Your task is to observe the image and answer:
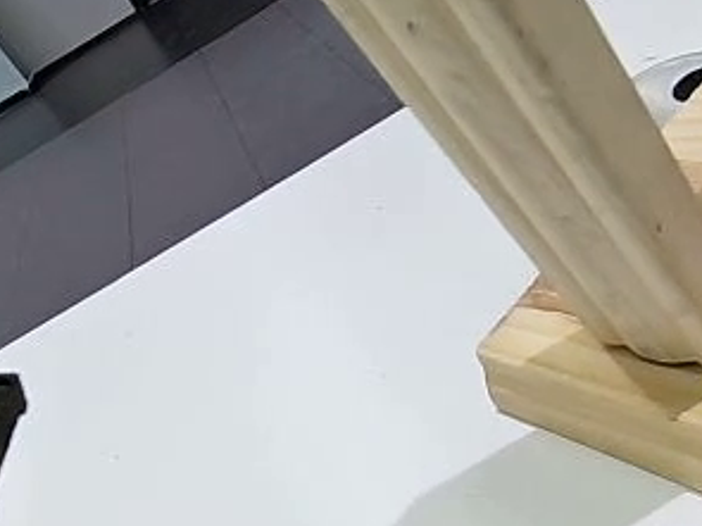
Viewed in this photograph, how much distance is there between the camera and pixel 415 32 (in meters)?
0.136

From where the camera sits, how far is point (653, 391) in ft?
0.559

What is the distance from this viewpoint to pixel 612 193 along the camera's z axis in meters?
0.139

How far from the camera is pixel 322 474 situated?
0.819ft

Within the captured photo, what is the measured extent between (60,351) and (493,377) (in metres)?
0.330

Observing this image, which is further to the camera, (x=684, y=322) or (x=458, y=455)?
(x=458, y=455)

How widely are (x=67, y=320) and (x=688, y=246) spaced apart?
1.438 feet

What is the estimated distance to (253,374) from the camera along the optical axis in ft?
1.077

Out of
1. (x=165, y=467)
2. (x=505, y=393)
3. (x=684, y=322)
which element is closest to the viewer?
(x=684, y=322)

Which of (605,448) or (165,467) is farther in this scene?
(165,467)

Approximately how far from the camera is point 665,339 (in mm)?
164

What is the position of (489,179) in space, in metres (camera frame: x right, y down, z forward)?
(0.030, -0.018, 0.158)

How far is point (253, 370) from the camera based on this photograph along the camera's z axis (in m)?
0.330

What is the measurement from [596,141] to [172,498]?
219 millimetres

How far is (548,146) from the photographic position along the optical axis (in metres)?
0.138

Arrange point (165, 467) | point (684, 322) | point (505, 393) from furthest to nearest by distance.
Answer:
1. point (165, 467)
2. point (505, 393)
3. point (684, 322)

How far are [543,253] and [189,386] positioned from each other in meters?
0.224

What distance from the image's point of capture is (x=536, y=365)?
198 millimetres

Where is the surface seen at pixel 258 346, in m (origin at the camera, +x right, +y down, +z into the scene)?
(-0.044, 0.040, 0.346)

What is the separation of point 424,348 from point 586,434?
0.093m

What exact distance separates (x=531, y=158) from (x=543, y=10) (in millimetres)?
28

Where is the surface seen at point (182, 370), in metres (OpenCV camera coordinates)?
(-0.084, 0.054, 0.363)
